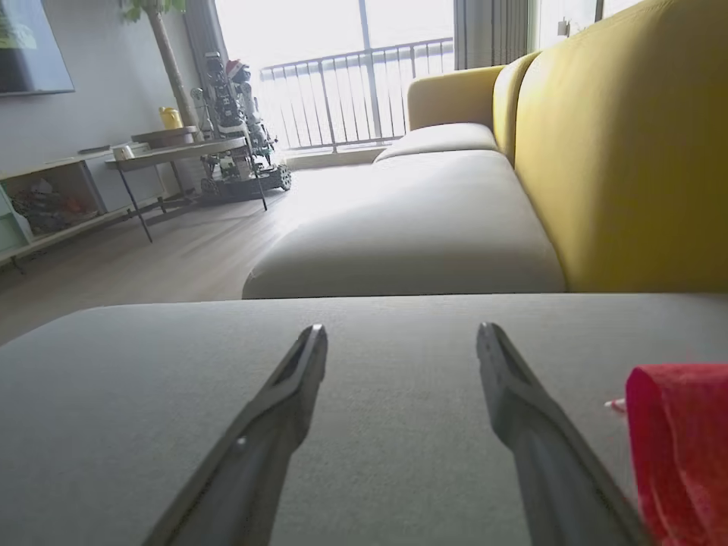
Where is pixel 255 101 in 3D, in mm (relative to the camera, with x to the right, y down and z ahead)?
(-820, -1312, 3040)

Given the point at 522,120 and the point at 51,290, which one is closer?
the point at 522,120

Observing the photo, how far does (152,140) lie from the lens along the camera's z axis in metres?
2.848

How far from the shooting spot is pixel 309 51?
12.573 feet

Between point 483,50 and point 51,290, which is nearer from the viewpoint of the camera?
point 51,290

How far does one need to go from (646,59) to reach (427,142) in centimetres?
146.6

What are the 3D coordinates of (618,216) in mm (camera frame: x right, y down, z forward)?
(333, -75, 466)

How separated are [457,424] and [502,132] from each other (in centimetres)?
167.8

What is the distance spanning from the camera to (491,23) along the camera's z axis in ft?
10.399

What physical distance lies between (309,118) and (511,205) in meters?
3.734

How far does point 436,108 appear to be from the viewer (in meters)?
2.673

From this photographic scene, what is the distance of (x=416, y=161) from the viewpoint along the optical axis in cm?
136.5

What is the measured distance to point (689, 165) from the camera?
0.407 metres

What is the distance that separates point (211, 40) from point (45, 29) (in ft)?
5.002

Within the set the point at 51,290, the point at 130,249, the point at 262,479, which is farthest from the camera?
the point at 130,249

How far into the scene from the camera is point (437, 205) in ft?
2.657

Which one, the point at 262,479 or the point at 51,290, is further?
the point at 51,290

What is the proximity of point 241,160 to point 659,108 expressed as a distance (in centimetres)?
317.2

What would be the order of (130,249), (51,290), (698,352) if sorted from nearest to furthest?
(698,352) → (51,290) → (130,249)

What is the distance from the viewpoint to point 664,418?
158 mm

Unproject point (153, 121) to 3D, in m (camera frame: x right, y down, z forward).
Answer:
(-1.720, -1.237, 3.286)

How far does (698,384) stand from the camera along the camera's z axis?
0.150 metres

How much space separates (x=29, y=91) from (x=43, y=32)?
0.413 meters
